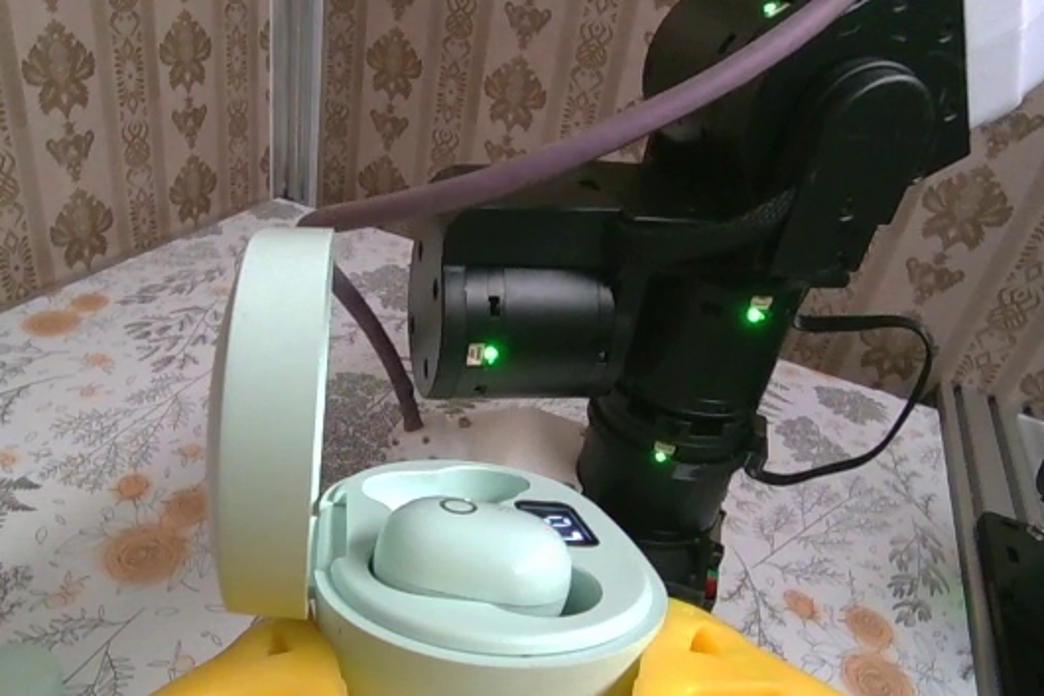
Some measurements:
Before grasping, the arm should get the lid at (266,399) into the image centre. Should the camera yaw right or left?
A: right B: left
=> B
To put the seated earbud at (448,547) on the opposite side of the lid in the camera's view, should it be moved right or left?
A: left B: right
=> A
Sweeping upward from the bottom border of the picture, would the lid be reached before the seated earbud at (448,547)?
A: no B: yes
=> A
